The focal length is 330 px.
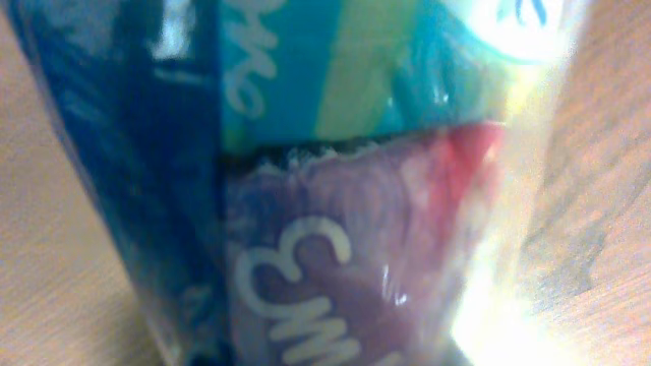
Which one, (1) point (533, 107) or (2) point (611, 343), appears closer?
(1) point (533, 107)

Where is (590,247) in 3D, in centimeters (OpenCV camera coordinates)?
(10.3, 2.5, 12.5)

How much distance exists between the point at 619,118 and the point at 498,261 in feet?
0.213

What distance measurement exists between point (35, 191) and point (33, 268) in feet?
0.120

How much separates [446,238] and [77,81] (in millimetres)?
153

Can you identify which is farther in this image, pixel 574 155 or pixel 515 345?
pixel 515 345

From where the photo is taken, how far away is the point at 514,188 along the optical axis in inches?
4.78

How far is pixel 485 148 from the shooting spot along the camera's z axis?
0.401ft

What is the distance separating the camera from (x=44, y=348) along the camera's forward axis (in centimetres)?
15.4

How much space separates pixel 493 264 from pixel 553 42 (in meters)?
0.082

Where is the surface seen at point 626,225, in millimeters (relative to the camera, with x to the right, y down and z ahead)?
(113, 16, 122)

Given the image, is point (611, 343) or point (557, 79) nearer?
point (557, 79)

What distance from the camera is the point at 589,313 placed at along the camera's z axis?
132 millimetres

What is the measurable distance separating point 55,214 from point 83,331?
0.058 m

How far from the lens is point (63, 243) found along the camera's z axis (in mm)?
139

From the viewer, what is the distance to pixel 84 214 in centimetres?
13.5

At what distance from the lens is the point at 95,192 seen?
13.2 cm

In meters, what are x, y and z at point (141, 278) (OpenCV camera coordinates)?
(-0.077, 0.041, 0.139)

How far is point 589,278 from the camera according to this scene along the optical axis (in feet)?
0.421

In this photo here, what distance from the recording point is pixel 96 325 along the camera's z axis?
149 mm

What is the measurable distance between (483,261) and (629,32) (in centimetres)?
9.1
